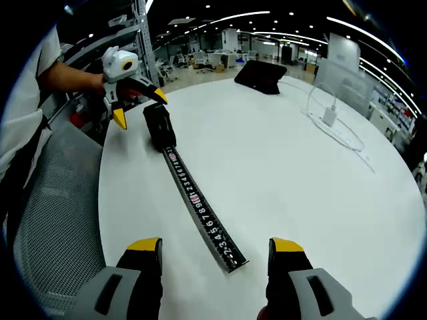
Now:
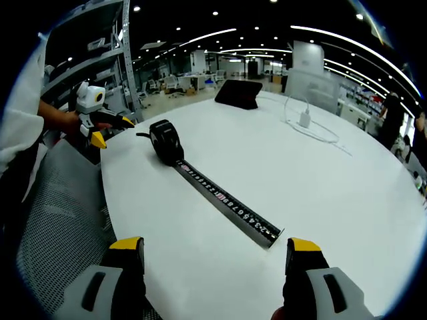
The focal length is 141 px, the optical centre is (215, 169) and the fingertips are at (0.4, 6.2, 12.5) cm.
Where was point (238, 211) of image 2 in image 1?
[207, 222]
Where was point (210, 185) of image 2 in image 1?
[189, 183]
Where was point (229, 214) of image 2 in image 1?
[198, 223]
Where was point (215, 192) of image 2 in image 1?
[192, 192]
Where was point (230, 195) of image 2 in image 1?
[205, 199]
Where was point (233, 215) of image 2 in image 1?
[200, 226]
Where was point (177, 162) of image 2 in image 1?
[167, 149]
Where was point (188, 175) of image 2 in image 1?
[171, 167]
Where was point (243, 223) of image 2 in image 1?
[208, 238]
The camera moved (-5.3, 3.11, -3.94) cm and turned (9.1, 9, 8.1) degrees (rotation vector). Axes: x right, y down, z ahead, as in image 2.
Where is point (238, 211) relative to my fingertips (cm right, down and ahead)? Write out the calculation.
In image 1: (207, 222)
Lens distortion: small
Corrected for the turn = (207, 222) rotated by (-9.1, -9, -8.1) degrees = (193, 253)
Disparity in x = 193 - 238 = -45 px
Pixels from centre = 193 - 215 = -22 px
Depth = (focal length · move right - pixels from centre · move ahead) / disparity = (141 · (-5.3) - (-22) · (-3.94)) / (-45) = (-747.3 - 86.68) / (-45) = -833.98 / (-45) = 18.5 cm
Right of the camera ≈ 3.1 cm
Down from the camera ≈ 5.7 cm
Offset = (right, down, depth) - fingertips = (3.1, 5.7, 18.5) - (0.4, 6.2, 12.5) = (2.7, -0.5, 6.0) cm
If I closed now, would that point be between the fingertips? no
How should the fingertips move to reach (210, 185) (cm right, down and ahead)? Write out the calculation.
In image 1: (189, 183)
Lens distortion: small
Corrected for the turn = (189, 183) rotated by (-9.1, -9, -8.1) degrees = (168, 213)
Disparity in x = 168 - 210 = -42 px
Pixels from centre = 168 - 215 = -47 px
Depth = (focal length · move right - pixels from centre · move ahead) / disparity = (141 · (-5.3) - (-47) · (-3.94)) / (-42) = (-747.3 - 185.18) / (-42) = -932.48 / (-42) = 22.2 cm
Right of the camera = (x - centre x) · depth / focal length = (210 - 215) · 22.2 / 141 = -0.8 cm
Down from the camera = (y - centre y) · depth / focal length = (185 - 169) · 22.2 / 141 = 2.5 cm
Offset = (right, down, depth) - fingertips = (-0.8, 2.5, 22.2) - (0.4, 6.2, 12.5) = (-1.2, -3.7, 9.7) cm
If I closed now, would that point be between the fingertips? no
